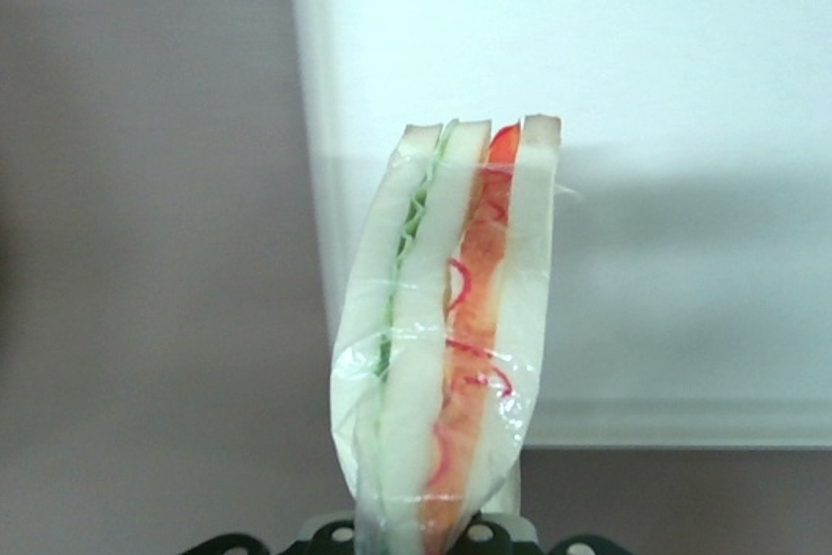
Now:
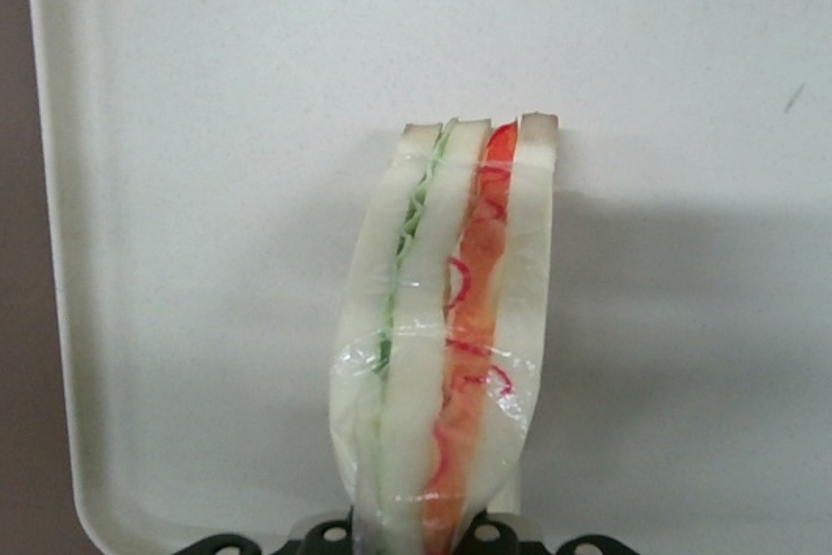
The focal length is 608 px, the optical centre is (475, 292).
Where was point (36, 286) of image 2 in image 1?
[286, 206]
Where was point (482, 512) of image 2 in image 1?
on the gripper
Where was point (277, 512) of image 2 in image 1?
hidden
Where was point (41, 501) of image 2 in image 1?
[297, 396]
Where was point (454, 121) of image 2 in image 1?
moved
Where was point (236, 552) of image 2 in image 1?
on the gripper
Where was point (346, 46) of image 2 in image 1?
out of view
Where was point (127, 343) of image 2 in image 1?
hidden
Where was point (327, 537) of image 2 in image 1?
on the gripper
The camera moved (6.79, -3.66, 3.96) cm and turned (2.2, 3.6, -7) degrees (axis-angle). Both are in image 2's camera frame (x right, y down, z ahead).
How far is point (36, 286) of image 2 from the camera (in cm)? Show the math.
In image 1: (286, 206)
Lens distortion: small
Corrected for the turn = (286, 206) rotated by (-2.2, -3.6, 7) degrees = (255, 203)
Disparity in x = 255 - 36 = 219 px
Pixels from centre = 255 - 475 = -220 px
Depth = (focal length * move right - pixels from centre * move ahead) / disparity = (608 * 6.79 - (-220) * 3.96) / 219 = (4128.32 - (-871.2)) / 219 = 4999.52 / 219 = 22.8 cm
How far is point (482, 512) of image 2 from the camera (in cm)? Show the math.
In image 1: it moves with the camera, so can't triangulate
Depth by eye ~ 12.3 cm
